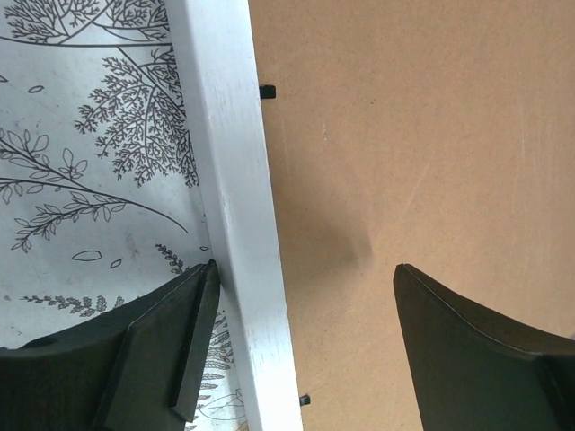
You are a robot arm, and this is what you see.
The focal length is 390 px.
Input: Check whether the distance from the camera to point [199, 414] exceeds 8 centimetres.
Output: yes
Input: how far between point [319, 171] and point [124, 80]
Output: about 7.3 centimetres
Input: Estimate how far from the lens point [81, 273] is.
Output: about 13.4 centimetres
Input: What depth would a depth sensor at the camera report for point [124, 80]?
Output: about 12.4 centimetres
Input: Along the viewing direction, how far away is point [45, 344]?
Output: about 7.3 centimetres
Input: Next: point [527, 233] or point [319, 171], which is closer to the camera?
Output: point [319, 171]
